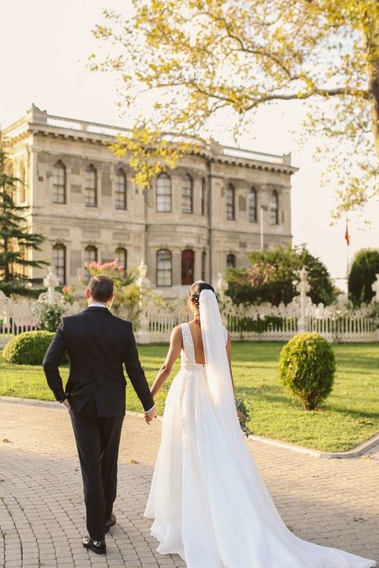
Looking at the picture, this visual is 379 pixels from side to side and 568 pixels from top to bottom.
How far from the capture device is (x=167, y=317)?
26677mm

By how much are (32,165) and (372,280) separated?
774 inches

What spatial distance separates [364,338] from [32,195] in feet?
67.0

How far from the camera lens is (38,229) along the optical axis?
126 feet

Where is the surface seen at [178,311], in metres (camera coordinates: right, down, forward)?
(-0.44, 1.08, 27.24)

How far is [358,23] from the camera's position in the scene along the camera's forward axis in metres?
17.6

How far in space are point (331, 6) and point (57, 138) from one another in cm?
2405

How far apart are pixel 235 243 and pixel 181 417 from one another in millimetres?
41413

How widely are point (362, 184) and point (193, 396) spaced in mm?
23047

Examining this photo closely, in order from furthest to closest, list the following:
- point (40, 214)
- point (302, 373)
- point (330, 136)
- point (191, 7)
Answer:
point (40, 214)
point (330, 136)
point (191, 7)
point (302, 373)

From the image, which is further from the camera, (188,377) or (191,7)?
(191,7)

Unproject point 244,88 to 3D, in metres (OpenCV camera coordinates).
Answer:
(1.70, -6.09, 21.36)

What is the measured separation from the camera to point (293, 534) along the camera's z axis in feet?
15.5

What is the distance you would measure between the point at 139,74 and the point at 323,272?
45.6ft

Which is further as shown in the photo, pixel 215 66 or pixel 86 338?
pixel 215 66

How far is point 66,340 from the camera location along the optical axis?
4.90 m

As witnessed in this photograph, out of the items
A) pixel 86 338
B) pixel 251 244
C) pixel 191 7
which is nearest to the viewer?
pixel 86 338

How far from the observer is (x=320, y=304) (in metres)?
28.0

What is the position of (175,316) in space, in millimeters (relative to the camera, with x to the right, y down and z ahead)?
(-535, 1297, 26926)

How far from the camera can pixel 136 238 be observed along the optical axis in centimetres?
4244

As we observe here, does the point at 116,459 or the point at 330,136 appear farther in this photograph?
the point at 330,136

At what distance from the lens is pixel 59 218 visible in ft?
129

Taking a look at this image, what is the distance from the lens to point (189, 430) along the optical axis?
5.08 meters
